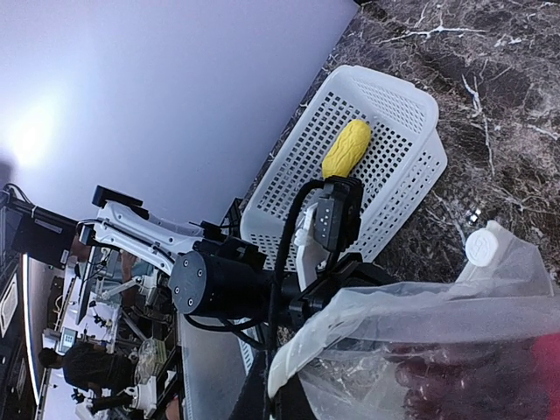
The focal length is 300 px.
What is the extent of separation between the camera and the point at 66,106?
644mm

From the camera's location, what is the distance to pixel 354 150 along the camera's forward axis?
1.470ft

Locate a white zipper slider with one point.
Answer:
(487, 248)

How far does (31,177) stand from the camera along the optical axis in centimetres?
70.9

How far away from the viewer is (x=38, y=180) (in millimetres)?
723

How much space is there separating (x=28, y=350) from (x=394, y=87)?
154.87 inches

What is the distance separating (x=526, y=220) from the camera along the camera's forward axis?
0.226 m

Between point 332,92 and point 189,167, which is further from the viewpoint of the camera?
point 189,167

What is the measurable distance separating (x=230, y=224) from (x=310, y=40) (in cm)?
57.5

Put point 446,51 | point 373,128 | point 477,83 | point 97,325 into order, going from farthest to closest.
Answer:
point 97,325, point 373,128, point 446,51, point 477,83

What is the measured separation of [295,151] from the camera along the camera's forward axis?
1.674 feet

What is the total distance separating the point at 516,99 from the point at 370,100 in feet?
0.762

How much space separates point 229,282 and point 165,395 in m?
0.940

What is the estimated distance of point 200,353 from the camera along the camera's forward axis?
0.787m

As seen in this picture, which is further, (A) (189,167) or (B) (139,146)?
(A) (189,167)

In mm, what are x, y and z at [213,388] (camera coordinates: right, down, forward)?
(-149, 452, 658)

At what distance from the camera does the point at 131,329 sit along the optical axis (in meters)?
3.370

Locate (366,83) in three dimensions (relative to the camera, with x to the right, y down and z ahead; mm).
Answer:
(136, -183, 393)
